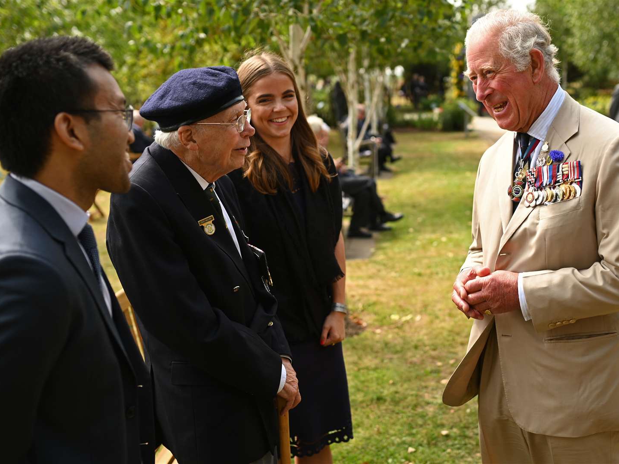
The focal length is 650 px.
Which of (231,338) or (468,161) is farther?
(468,161)

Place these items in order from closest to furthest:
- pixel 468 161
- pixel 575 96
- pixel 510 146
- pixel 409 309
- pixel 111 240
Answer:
pixel 111 240, pixel 510 146, pixel 409 309, pixel 468 161, pixel 575 96

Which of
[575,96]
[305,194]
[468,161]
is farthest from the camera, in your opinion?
[575,96]

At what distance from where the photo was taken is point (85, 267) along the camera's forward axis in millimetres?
1550

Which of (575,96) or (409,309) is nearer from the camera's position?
(409,309)

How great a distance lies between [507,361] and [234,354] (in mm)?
1065

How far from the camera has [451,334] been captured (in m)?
5.75

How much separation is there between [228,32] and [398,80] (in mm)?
43992

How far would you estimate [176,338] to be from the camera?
2.16 meters

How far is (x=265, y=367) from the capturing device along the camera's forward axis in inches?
90.5

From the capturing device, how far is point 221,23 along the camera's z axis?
5757 mm

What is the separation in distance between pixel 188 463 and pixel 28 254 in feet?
3.98

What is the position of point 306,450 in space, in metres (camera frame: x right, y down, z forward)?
(-0.01, 1.02, 3.02)

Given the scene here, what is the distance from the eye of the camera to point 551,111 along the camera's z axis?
7.96ft

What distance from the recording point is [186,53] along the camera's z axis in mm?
6811

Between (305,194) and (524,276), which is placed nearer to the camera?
(524,276)

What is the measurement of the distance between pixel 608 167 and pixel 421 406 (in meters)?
2.79

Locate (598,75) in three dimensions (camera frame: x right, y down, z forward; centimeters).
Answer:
(1726, -933, 3856)

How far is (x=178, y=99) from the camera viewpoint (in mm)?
2248

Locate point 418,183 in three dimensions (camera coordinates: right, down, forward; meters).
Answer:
(2.50, -1.11, 14.83)

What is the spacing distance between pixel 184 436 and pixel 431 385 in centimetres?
293

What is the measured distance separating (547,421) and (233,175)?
1.71 m

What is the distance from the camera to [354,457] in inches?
154
